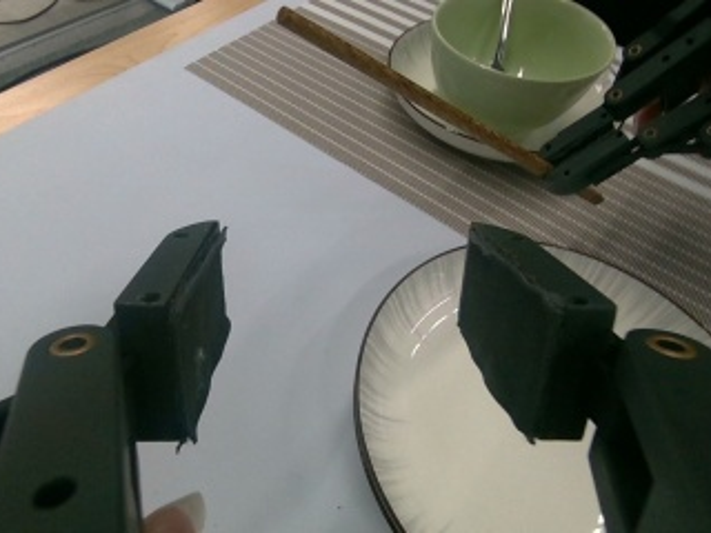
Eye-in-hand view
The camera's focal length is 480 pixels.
From the lens, point (129, 276) is about 0.274 metres away.
From the lens, point (247, 96) is about 0.384 metres away.
From the lens, point (612, 132) is about 0.236 metres away.
From the lens, point (201, 121) is about 0.362 metres away.
From the lens, point (461, 511) is about 0.210 metres away.
